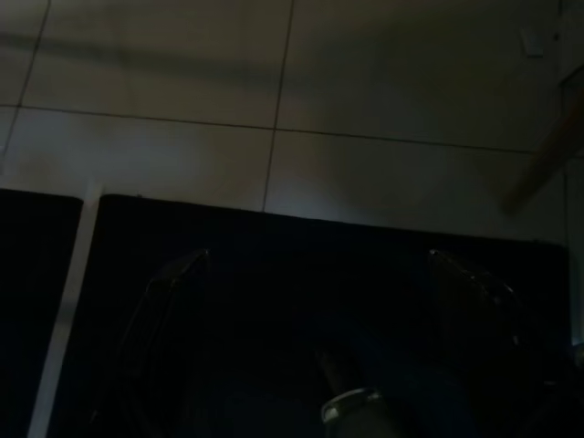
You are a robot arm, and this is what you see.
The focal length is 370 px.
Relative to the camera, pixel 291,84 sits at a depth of 72 centimeters.
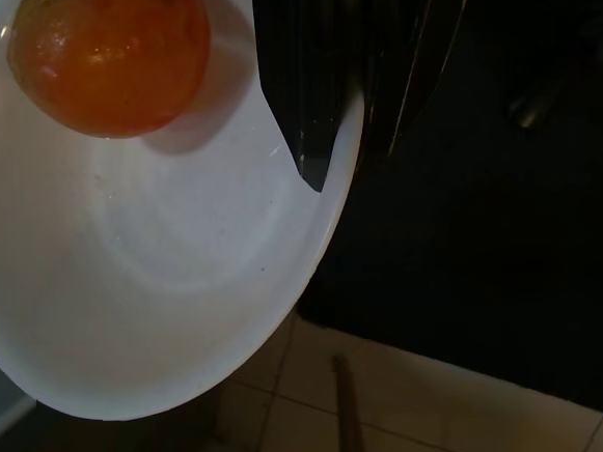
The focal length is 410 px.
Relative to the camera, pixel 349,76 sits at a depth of 7 centimeters.
